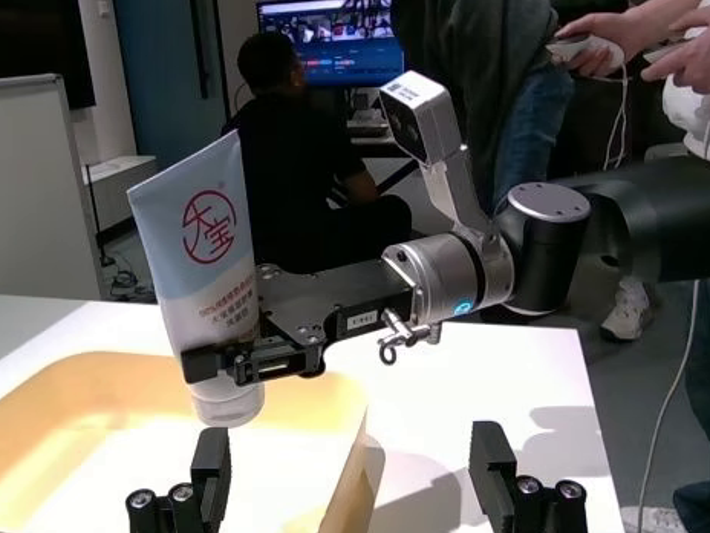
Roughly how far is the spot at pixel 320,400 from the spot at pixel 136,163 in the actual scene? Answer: 3.28m
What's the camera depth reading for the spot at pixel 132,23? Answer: 3.63m
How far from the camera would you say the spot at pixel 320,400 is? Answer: 0.58m
